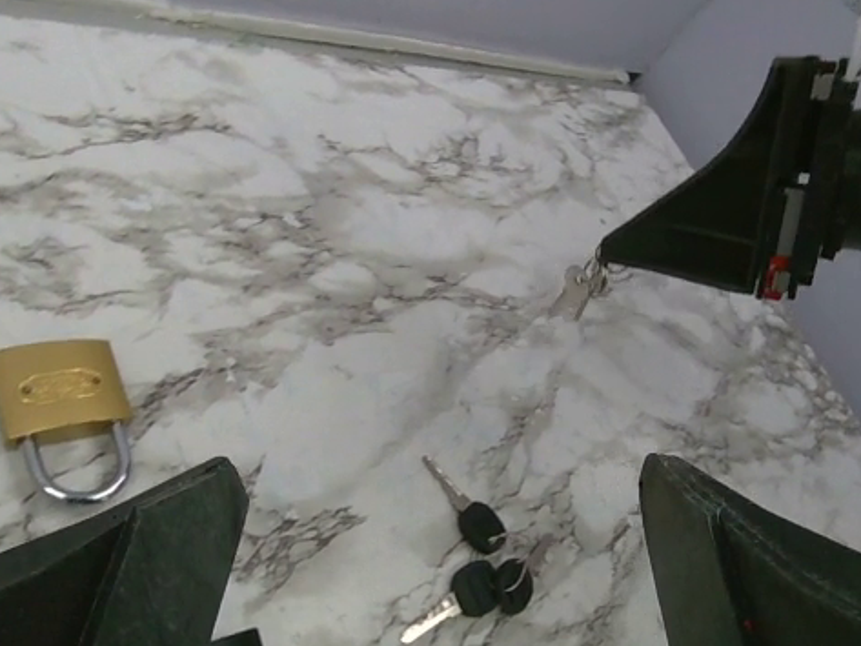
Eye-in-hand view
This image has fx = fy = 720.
Question: Does the brass padlock sit sideways between the key near (477,519) and the image's left edge?
Answer: yes

Question: An instruction says 'move ___ from the key near (477,519) to reach the brass padlock' in the camera's view. Which word would make it wrong, left or right?
Answer: right

Question: Tearing strips off a print of this image starting at its bottom, which of the key near (477,519) or the brass padlock is torn away first?
Answer: the key

